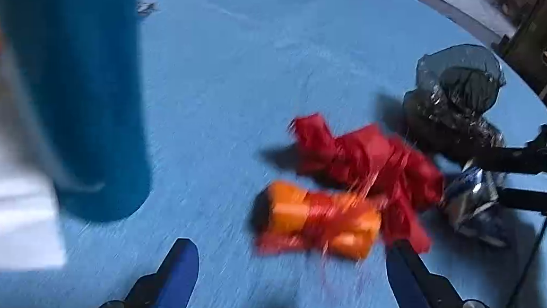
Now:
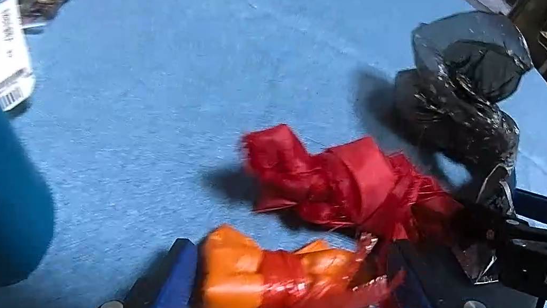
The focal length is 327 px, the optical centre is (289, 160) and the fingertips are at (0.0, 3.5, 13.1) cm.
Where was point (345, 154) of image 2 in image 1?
[358, 135]
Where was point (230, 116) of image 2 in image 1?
[275, 113]
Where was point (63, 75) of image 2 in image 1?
[144, 82]
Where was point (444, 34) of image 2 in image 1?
[442, 62]
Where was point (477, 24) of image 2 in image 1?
[466, 54]
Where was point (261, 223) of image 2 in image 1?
[303, 182]
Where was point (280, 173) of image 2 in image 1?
[315, 144]
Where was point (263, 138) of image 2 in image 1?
[303, 122]
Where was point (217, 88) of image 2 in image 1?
[264, 95]
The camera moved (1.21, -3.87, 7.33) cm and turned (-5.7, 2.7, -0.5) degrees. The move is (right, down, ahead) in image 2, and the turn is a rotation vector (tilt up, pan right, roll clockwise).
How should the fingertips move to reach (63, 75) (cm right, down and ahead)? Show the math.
Match in image 1: (144, 82)
Lens distortion: too large to triangulate
Estimated depth ≈ 17.6 cm
Right of the camera ≈ -15.2 cm
Down from the camera ≈ -5.7 cm
From the fingertips = (right, down, depth) - fingertips = (-15.2, -5.7, 17.6) - (0.0, 3.5, 13.1) = (-15.2, -9.2, 4.5) cm
If I closed now, would that point be between the fingertips? no
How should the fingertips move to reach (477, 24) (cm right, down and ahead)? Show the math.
Match in image 1: (466, 54)
Lens distortion: too large to triangulate
Estimated depth ≈ 17.5 cm
Right of the camera ≈ 12.3 cm
Down from the camera ≈ -8.9 cm
From the fingertips = (right, down, depth) - fingertips = (12.3, -8.9, 17.5) - (0.0, 3.5, 13.1) = (12.3, -12.4, 4.4) cm
If I closed now, would that point be between the fingertips? no
